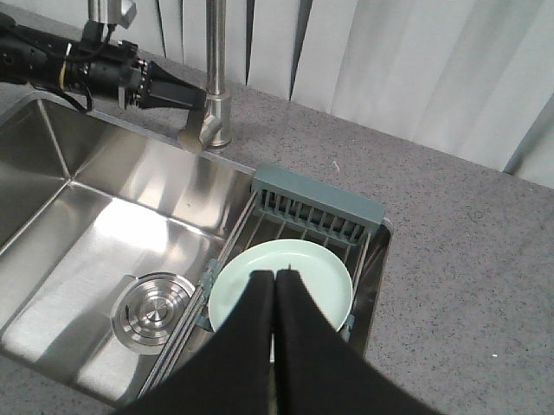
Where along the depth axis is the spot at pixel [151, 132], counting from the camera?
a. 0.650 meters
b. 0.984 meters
a.

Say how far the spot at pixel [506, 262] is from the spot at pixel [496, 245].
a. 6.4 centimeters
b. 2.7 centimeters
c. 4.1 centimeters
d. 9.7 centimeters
b.

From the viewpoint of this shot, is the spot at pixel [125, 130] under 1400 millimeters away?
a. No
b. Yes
b.

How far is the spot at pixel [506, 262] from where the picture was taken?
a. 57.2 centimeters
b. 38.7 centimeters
a.

